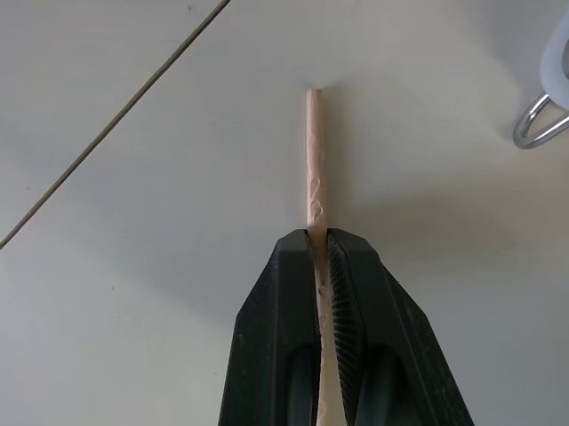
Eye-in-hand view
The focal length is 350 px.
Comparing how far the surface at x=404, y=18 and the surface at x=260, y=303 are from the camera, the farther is the surface at x=404, y=18.
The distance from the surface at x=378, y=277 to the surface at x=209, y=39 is 86 millimetres.
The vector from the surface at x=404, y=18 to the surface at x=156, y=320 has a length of 120 millimetres.
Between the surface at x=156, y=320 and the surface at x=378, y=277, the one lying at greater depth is the surface at x=156, y=320.
